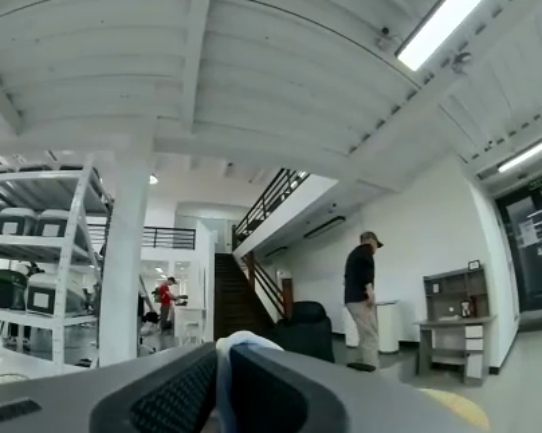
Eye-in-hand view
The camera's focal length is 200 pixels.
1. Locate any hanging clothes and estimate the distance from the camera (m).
hanging clothes not visible
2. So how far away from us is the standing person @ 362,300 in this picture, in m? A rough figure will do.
1.9
